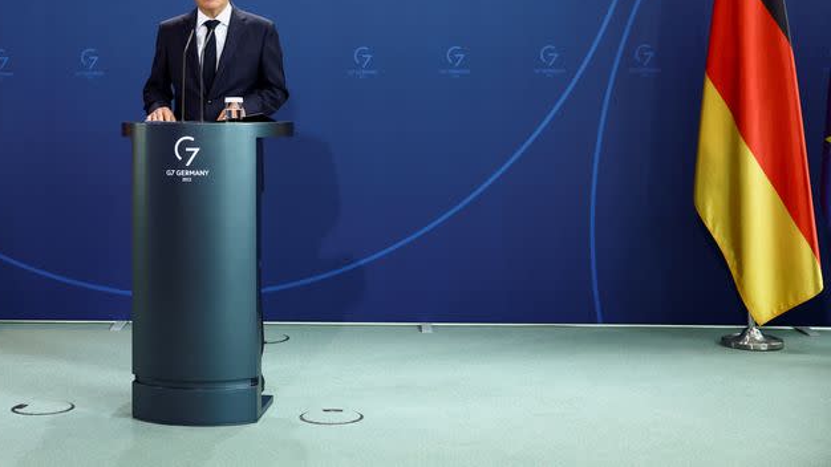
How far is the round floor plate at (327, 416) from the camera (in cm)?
388.9
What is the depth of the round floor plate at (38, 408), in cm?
402.7
